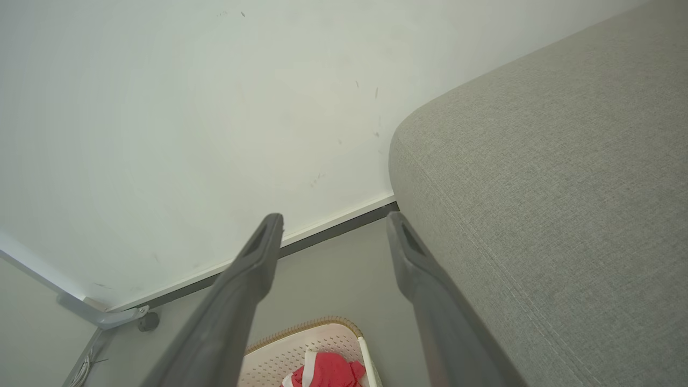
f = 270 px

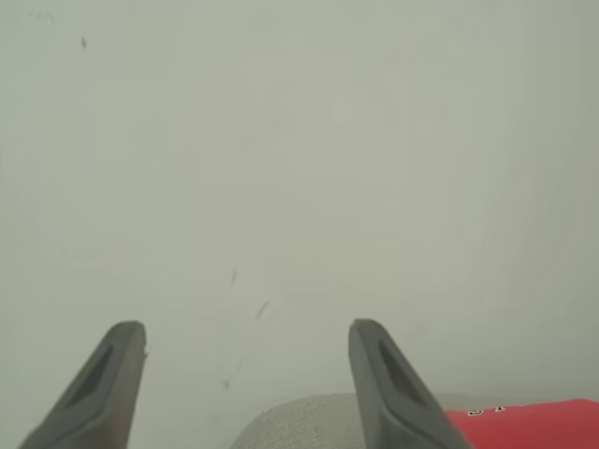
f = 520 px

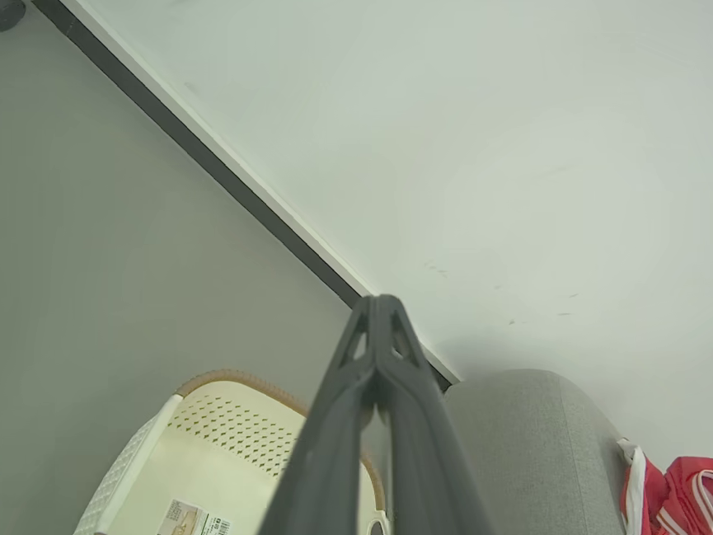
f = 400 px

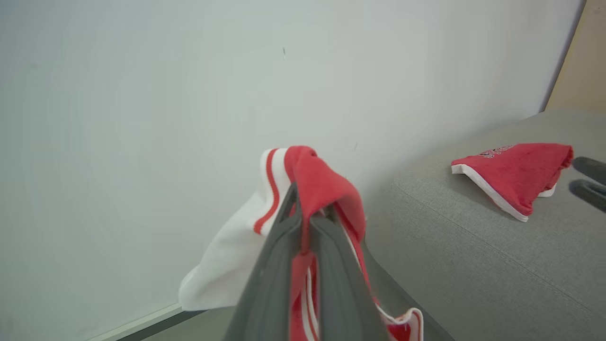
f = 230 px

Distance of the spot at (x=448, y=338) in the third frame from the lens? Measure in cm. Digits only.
82.7
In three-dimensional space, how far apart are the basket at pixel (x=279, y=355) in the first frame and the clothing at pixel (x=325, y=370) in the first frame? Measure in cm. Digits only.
10.2
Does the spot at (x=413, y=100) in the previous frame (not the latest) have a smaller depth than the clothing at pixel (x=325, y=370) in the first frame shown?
no
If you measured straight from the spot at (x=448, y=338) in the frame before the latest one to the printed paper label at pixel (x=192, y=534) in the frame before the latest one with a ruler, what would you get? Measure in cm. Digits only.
56.7
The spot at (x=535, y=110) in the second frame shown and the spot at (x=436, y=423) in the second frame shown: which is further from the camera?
spot at (x=535, y=110) in the second frame shown
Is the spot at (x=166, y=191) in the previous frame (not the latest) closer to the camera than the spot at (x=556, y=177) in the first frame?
no
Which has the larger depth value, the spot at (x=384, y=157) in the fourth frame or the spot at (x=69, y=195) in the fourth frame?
spot at (x=384, y=157) in the fourth frame
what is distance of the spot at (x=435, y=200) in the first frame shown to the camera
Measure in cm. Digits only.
32.2
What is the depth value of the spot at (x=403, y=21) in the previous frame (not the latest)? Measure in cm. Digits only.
53.1
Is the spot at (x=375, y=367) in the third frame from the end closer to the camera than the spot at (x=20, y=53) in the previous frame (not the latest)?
yes
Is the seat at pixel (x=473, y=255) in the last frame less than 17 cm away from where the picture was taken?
no
